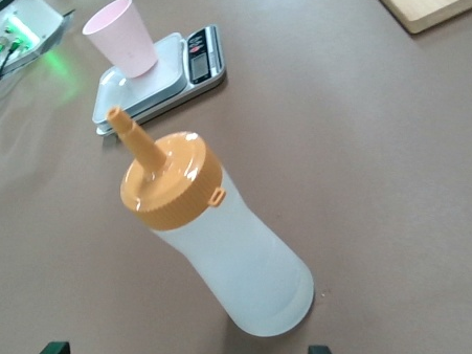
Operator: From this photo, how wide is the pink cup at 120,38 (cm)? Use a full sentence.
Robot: The pink cup at 120,38 has a width of 6.8 centimeters.
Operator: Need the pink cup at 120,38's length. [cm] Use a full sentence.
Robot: End to end, the pink cup at 120,38 spans about 10.3 centimeters.
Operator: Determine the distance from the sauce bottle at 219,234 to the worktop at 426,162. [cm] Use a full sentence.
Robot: A string stretched from the sauce bottle at 219,234 to the worktop at 426,162 would measure 20.5 centimeters.
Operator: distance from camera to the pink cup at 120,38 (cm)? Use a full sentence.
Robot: Seen from the camera, the pink cup at 120,38 lies at a depth of 52.0 centimeters.
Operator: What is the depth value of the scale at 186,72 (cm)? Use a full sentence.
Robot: Along the camera's viewing axis, the scale at 186,72 is 54.7 centimeters out.
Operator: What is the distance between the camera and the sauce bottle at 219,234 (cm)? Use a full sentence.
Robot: The depth of the sauce bottle at 219,234 is 21.5 centimeters.
